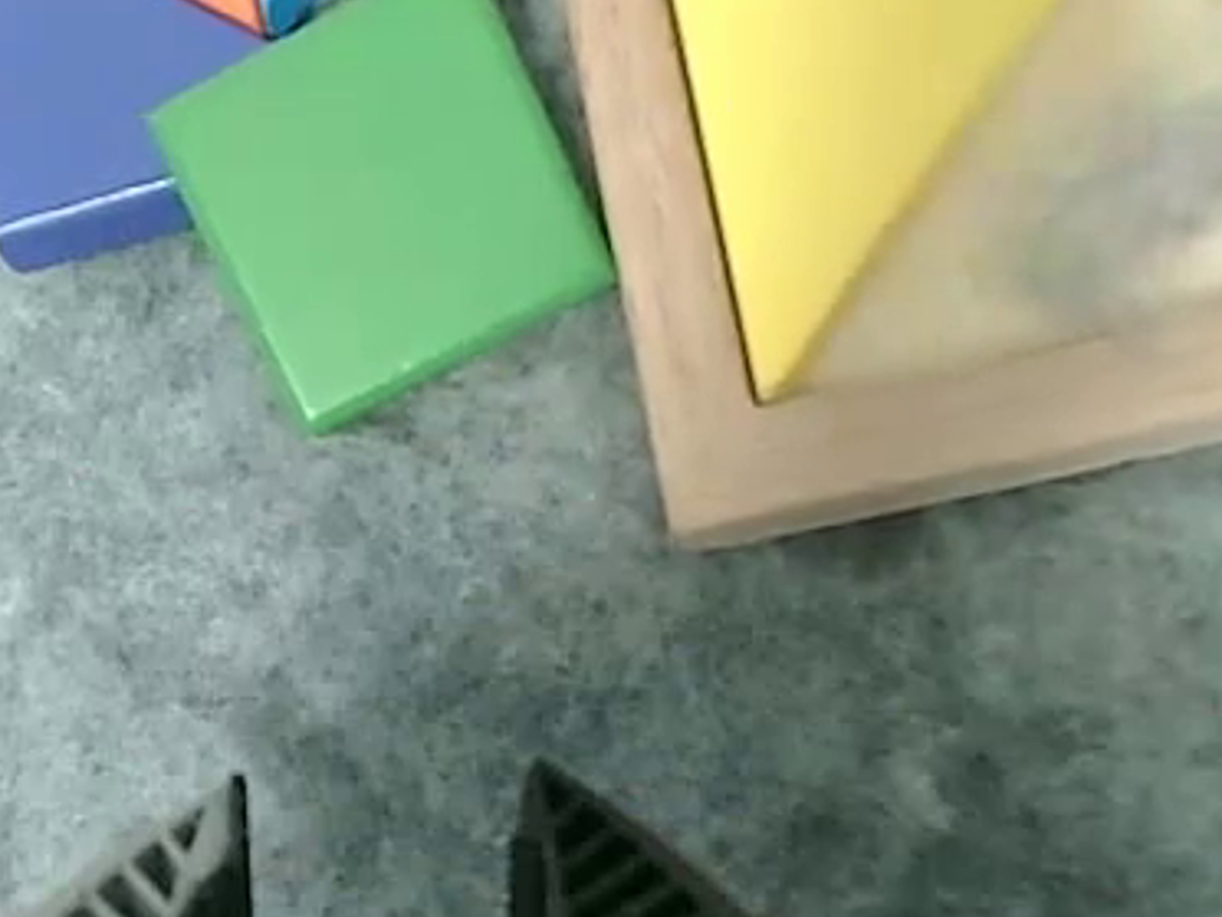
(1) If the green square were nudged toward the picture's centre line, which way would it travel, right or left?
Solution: Right.
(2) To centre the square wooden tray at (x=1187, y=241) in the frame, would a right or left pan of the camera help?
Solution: Right.
